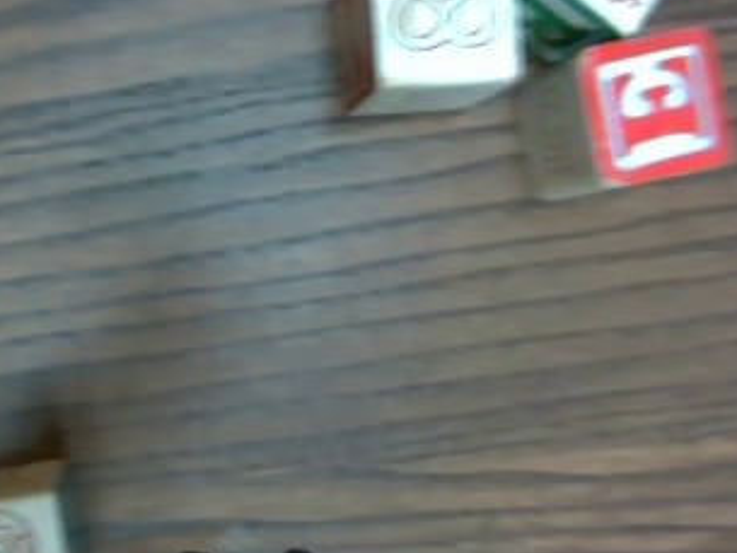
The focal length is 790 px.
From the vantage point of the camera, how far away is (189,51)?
0.184 metres

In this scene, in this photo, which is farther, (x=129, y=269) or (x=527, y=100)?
(x=527, y=100)

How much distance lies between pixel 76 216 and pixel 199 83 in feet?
0.141

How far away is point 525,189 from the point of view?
0.207 meters

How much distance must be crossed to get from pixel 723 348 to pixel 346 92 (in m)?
0.119

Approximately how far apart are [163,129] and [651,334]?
0.439ft

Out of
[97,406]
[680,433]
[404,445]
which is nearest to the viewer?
[97,406]

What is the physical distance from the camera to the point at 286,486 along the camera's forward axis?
189 mm

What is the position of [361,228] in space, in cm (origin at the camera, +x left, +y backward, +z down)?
(0.2, -19.5, -1.2)

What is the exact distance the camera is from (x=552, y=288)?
208 mm

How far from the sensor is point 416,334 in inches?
7.82

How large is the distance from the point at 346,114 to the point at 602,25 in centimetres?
5.8

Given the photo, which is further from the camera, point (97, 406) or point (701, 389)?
point (701, 389)

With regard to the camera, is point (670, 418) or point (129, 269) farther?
point (670, 418)

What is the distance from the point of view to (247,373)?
187mm

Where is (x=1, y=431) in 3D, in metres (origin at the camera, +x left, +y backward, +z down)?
(0.086, -0.171, 0.036)

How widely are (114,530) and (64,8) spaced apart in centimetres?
12.4

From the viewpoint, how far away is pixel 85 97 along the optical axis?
0.582 ft

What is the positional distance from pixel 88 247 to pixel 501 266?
0.333 feet

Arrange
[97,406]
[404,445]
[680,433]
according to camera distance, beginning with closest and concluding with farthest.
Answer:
[97,406] → [404,445] → [680,433]

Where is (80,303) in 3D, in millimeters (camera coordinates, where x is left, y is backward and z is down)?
(67, -176, 6)

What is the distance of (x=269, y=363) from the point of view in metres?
0.189

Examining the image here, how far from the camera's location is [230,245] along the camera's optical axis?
186mm
